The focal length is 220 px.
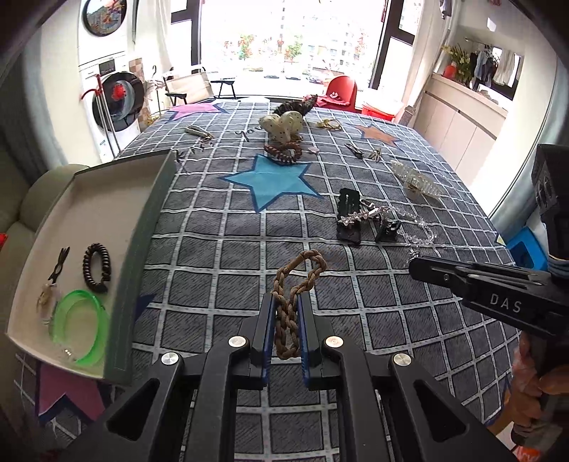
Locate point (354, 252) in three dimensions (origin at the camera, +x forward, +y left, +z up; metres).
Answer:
(0.218, -0.069, -0.009)

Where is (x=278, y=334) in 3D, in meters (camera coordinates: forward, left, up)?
(0.118, 0.005, -0.052)

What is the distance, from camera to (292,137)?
37.4 centimetres

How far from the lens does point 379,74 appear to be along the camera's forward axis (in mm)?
1528

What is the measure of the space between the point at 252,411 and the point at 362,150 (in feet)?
1.411

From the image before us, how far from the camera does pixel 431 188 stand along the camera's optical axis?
301mm

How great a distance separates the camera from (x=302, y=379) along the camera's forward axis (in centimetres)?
14.0

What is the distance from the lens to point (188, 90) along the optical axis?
124.9 cm

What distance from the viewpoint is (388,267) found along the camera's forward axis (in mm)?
210

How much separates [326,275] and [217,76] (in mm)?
2319

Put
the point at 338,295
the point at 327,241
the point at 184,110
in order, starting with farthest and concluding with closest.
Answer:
the point at 184,110
the point at 327,241
the point at 338,295

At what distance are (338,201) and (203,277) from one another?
0.183 metres

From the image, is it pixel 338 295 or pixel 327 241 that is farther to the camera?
pixel 327 241

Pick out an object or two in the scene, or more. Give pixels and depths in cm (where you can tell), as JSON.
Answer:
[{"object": "green bangle", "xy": [80, 327]}, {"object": "dark spiral hair tie", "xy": [96, 263]}, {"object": "brown braided cord bracelet", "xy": [295, 284]}, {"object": "small black clip", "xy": [60, 263]}, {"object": "green-rimmed white tray", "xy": [142, 249], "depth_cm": 18.0}]

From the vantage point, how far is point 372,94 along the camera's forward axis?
4.958 ft

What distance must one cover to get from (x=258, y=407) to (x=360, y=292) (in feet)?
0.436

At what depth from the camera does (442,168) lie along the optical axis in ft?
1.348
